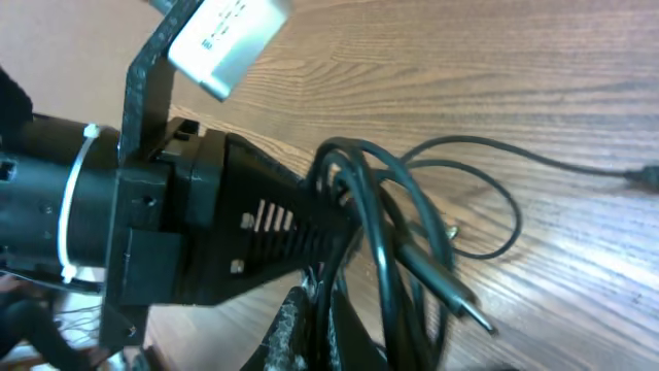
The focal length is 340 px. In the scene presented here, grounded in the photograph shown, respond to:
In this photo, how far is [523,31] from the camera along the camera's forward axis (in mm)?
290

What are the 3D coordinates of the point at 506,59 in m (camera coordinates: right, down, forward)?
(0.158, -0.110, 0.293)

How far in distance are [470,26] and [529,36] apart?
5.9 centimetres

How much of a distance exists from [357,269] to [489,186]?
142 millimetres

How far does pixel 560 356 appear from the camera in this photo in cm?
21.3

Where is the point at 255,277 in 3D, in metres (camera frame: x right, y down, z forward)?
(-0.031, 0.041, 0.144)

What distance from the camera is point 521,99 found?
0.274 m

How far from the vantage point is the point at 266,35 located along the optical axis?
113 millimetres

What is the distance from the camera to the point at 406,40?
14.58 inches

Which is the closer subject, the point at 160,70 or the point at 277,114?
the point at 160,70

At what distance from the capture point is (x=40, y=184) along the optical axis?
0.107m

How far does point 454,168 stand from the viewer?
0.963ft

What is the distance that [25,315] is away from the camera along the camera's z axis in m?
1.494

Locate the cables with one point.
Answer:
(383,237)

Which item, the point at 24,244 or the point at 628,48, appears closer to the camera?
the point at 24,244

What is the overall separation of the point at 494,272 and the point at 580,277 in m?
0.052

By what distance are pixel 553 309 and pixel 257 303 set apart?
0.298m
